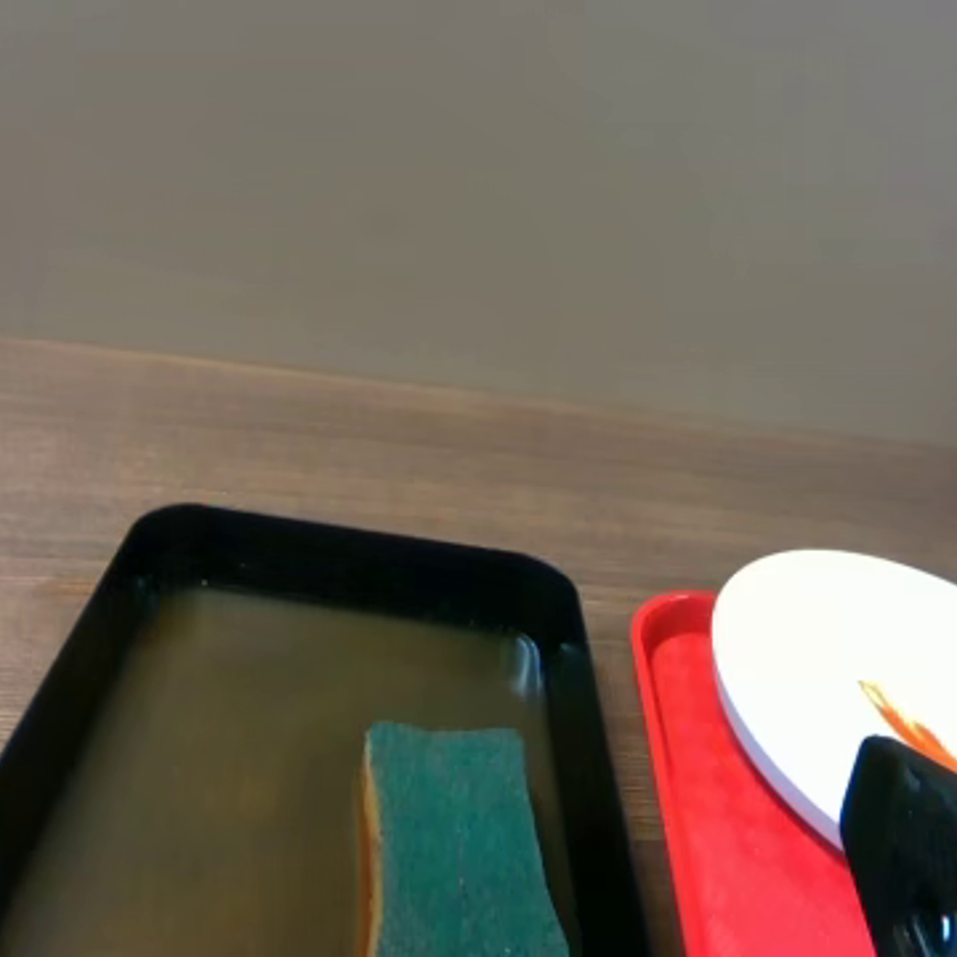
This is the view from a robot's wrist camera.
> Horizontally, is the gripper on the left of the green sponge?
Yes.
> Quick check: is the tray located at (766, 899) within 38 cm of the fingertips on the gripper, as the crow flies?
Yes.
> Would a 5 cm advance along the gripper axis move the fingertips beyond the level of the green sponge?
No.
